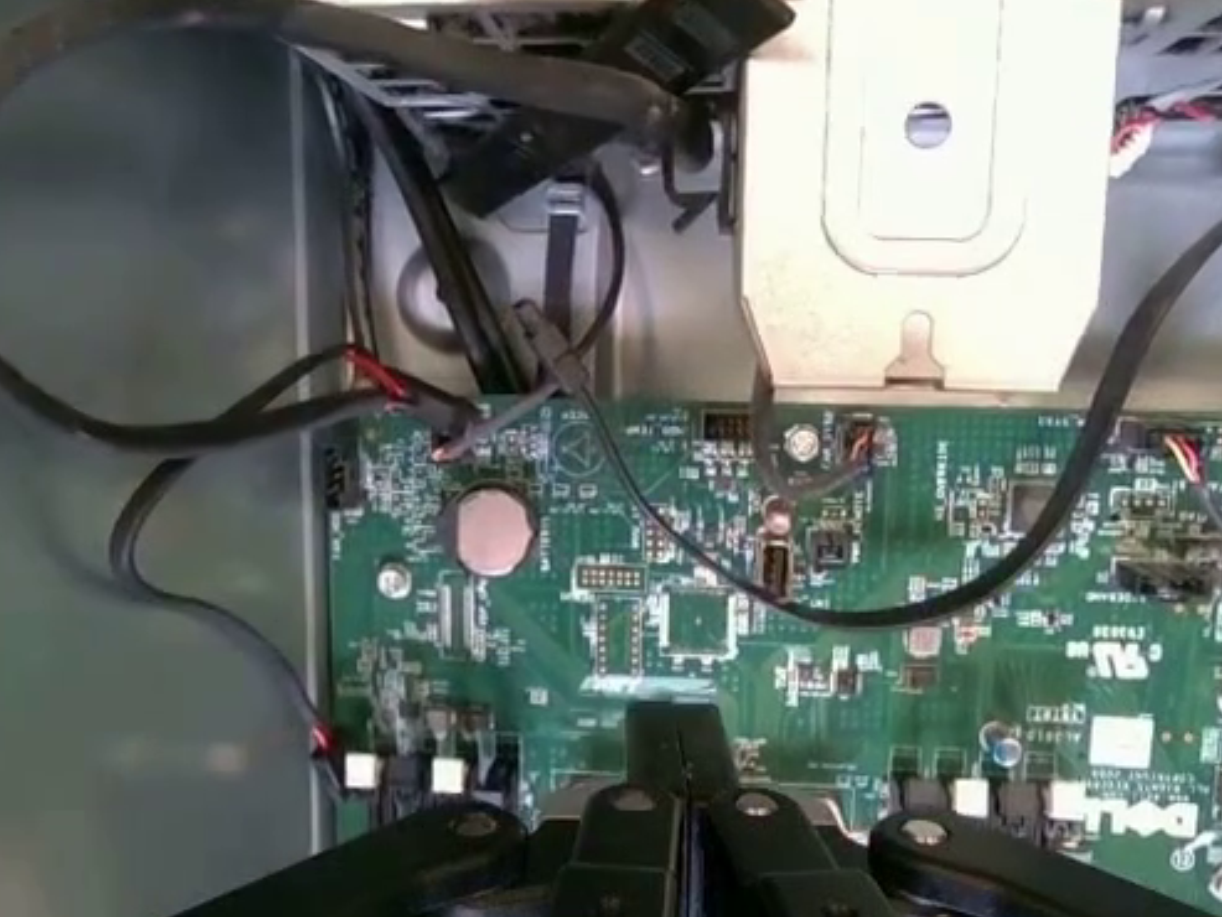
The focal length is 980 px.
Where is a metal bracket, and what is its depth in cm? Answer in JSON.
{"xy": [928, 120], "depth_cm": 13.3}
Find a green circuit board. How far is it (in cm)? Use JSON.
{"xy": [1163, 677], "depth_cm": 22.0}
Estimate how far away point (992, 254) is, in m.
0.134
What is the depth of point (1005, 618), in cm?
22.2
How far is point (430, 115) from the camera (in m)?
0.216
